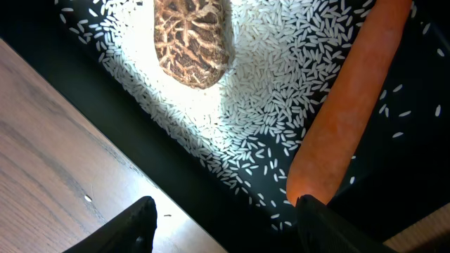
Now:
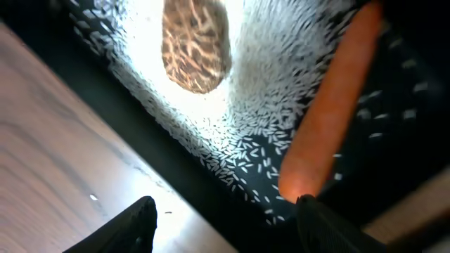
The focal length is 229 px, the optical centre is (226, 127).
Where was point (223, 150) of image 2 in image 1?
[225, 151]
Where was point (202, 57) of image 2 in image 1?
[200, 47]
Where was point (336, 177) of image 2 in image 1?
[351, 181]
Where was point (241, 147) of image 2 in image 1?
[245, 148]
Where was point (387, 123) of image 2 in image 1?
[410, 121]
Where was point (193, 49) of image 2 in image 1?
[190, 38]
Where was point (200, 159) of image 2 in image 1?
[200, 159]
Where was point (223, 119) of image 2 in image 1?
[226, 116]
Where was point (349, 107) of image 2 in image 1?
[370, 105]
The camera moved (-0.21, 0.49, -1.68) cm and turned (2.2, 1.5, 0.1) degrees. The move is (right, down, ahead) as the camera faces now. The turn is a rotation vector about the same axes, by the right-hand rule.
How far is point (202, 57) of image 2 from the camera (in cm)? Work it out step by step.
Same point in image 1: (200, 47)
Lens distortion: small
With the camera's turn undone = (200, 47) rotated by (-2.2, -1.5, -0.1) degrees = (194, 57)
Shift in x = 194 - 202 = -8 px, too small to triangulate
Estimated depth ≈ 14.2 cm
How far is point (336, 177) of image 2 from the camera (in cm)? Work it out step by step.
Same point in image 1: (351, 181)
Lens distortion: small
With the camera's turn undone = (351, 181) rotated by (-2.2, -1.5, -0.1) degrees = (345, 189)
Shift in y = 189 - 177 = 12 px
Pixels from centre = 189 - 127 = 62 px
Depth = (focal length × move down - pixels from centre × move ahead) / shift = (229 × 0.49 - 62 × (-1.68)) / 12 = (112.21 - (-104.16)) / 12 = 216.37 / 12 = 18.0 cm
